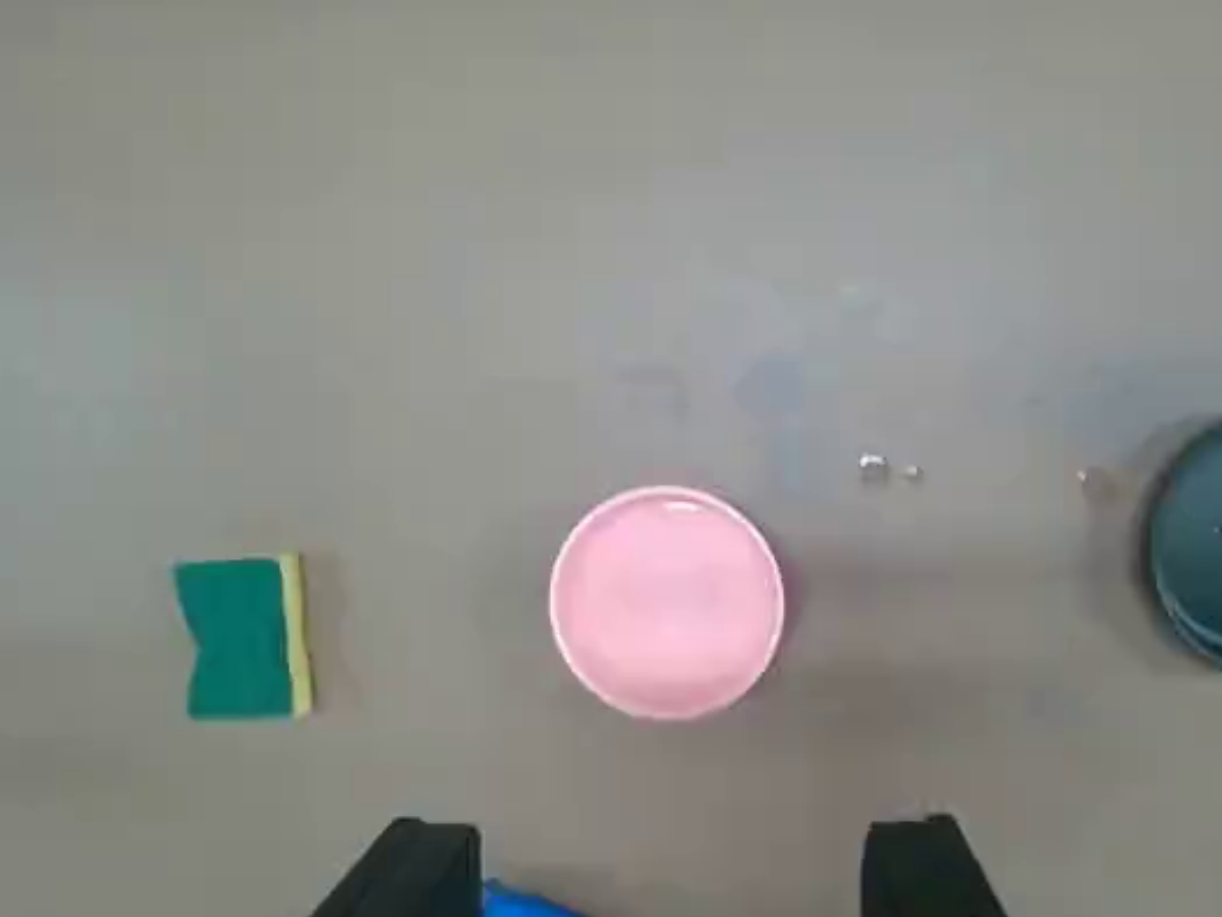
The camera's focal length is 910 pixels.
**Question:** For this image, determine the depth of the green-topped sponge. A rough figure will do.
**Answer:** ~56 cm

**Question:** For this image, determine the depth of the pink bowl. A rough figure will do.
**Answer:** ~55 cm

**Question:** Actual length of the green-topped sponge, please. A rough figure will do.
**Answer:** ~10 cm

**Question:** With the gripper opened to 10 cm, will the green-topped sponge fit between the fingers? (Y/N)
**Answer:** Y

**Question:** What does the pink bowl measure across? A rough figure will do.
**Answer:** ~14 cm

